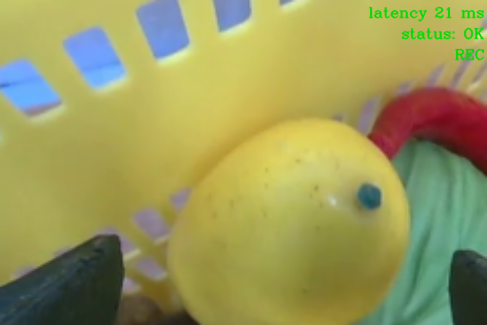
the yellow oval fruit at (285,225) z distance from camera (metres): 0.169
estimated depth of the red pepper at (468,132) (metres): 0.240
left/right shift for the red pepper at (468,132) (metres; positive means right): +0.072
